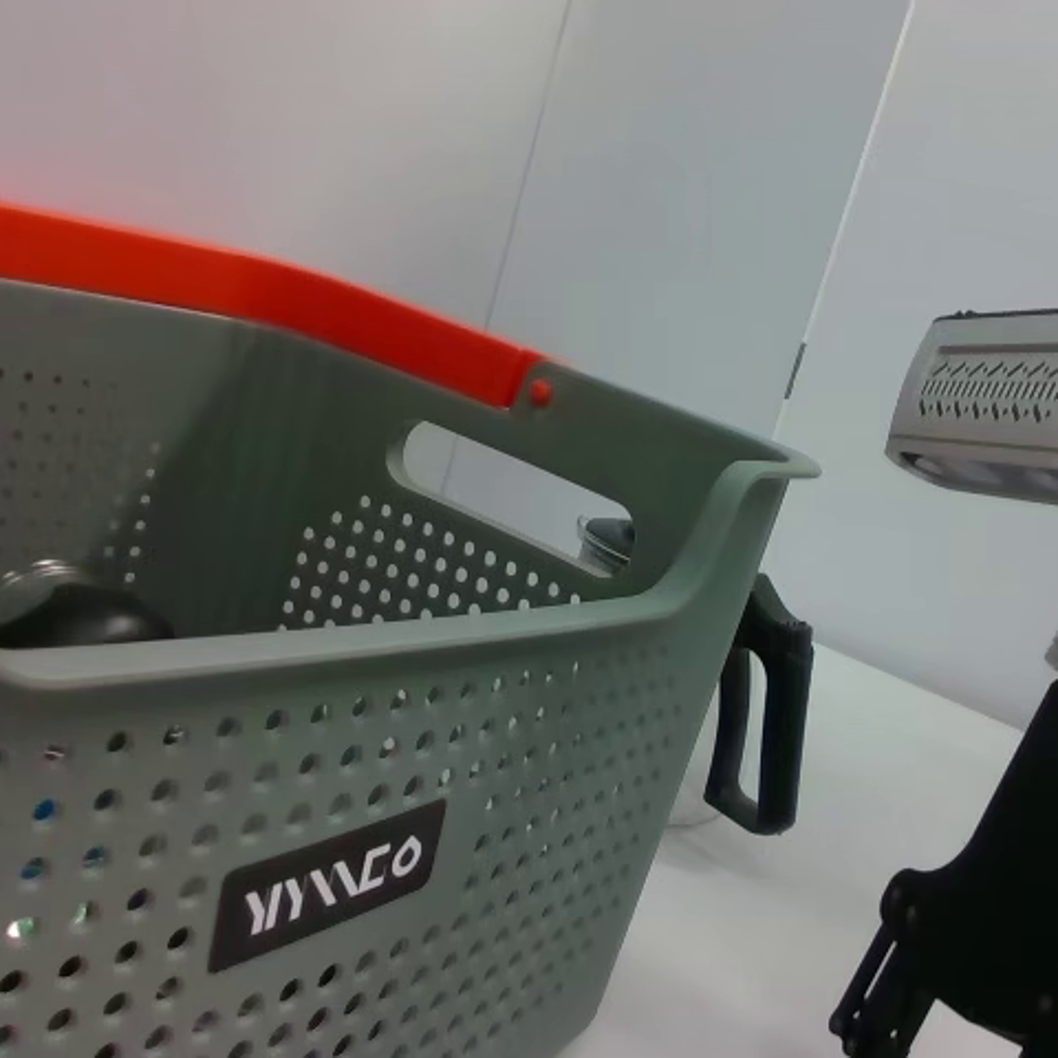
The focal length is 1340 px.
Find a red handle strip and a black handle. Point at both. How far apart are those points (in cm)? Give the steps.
Red handle strip: pixel (9, 241), depth ~ 42.9 cm
Black handle: pixel (768, 633), depth ~ 55.5 cm
Offset in the image plane ~ 28.4 cm
Depth offset = 55.5 - 42.9 = 12.6 cm
Total distance = sqrt(offset in the image plane**2 + depth offset**2) = sqrt(28.4**2 + 12.6**2) = 31.1 cm
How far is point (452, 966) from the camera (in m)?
0.320
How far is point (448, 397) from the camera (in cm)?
48.5
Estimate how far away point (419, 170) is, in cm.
58.4
